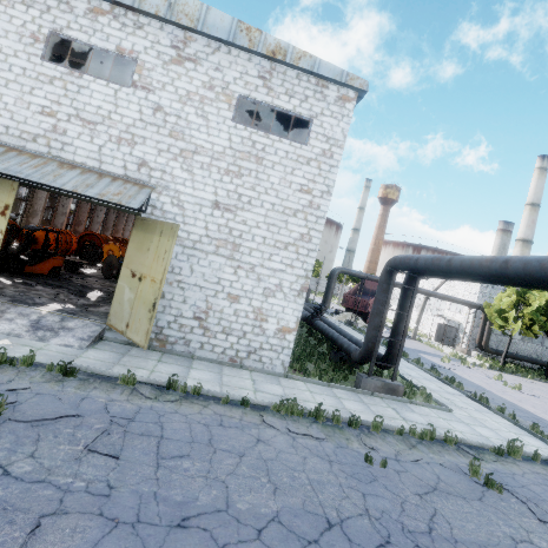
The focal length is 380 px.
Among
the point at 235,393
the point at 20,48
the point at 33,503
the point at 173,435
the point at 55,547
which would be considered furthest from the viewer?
the point at 20,48

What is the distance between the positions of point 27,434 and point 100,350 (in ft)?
17.3

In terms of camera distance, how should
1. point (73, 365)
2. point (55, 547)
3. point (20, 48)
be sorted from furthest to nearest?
point (20, 48) > point (73, 365) > point (55, 547)

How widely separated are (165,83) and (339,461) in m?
12.9

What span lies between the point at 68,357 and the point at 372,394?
10.1 m

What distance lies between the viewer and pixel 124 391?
926 centimetres

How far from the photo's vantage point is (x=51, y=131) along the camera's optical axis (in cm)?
1277

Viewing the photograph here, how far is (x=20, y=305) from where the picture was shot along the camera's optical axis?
13.0 m

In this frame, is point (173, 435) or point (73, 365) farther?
point (73, 365)

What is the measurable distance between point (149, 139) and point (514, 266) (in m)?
11.8

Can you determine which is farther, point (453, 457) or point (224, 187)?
point (224, 187)

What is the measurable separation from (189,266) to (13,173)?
5738 millimetres

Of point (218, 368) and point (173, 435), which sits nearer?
point (173, 435)

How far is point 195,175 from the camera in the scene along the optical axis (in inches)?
527

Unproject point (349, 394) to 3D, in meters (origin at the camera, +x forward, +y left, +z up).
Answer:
(13.63, -2.75, -4.29)

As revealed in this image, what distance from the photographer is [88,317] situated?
541 inches

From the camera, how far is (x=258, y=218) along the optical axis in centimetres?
1375

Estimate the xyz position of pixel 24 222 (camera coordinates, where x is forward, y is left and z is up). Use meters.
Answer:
(29.34, 18.70, 3.99)

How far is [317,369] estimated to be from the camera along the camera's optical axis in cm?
1467

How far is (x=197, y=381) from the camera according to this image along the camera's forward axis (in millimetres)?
11077

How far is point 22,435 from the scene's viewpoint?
259 inches

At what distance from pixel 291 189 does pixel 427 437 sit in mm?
9231

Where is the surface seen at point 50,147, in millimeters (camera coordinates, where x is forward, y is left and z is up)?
(12792, 7396, 4224)
